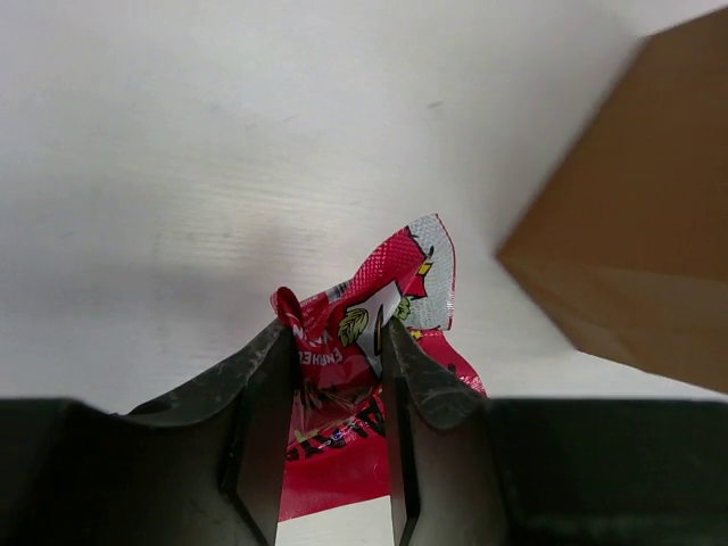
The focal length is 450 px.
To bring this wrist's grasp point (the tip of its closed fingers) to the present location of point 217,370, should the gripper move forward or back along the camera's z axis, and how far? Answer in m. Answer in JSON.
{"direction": "back", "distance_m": 0.053}

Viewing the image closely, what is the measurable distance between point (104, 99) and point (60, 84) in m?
0.016

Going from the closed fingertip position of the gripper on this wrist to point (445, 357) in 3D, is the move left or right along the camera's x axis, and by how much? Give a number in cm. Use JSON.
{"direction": "right", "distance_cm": 3.6}

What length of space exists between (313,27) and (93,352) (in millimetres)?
189

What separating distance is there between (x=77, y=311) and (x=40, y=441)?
188mm

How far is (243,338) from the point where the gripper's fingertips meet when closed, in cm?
9.4

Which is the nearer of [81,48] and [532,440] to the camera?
[532,440]

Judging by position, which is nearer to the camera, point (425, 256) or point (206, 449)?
point (206, 449)

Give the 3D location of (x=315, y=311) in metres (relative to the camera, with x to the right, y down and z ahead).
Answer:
(-0.012, 0.010, 0.134)

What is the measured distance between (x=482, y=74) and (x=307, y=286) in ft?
0.540

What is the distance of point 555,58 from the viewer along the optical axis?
11.26 inches

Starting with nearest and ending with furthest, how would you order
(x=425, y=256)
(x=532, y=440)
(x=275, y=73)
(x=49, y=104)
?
(x=532, y=440) → (x=425, y=256) → (x=49, y=104) → (x=275, y=73)

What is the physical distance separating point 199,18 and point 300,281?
0.133 meters

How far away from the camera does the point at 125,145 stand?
0.198 meters

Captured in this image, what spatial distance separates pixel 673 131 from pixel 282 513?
26.2 cm

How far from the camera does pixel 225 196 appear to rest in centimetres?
21.7

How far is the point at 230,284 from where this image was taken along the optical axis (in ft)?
0.728

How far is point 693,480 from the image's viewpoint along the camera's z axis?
0.030 m

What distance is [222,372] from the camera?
96 mm

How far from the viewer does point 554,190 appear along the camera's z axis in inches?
11.14

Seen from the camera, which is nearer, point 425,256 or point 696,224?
point 425,256

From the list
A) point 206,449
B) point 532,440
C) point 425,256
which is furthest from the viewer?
point 425,256

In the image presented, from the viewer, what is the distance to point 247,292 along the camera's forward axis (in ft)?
0.740

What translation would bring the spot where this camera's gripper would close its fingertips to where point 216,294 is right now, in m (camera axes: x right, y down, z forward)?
(-0.063, -0.009, 0.070)

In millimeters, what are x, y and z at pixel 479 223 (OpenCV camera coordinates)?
(77, -33, 276)

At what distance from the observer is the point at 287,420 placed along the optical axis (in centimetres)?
13.4

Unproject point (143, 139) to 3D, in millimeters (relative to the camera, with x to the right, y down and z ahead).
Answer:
(-96, -62, 200)
